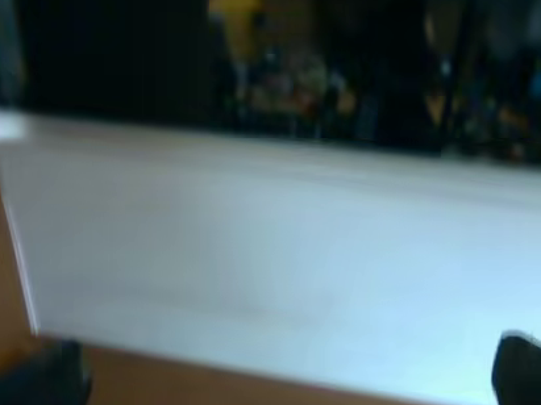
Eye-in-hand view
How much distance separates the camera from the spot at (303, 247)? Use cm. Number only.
61.1
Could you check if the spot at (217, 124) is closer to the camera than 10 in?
Nope
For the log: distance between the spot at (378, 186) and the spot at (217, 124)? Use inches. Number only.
9.8
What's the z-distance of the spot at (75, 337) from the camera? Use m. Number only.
0.777
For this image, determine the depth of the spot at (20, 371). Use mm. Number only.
77
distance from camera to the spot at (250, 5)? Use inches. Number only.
22.5
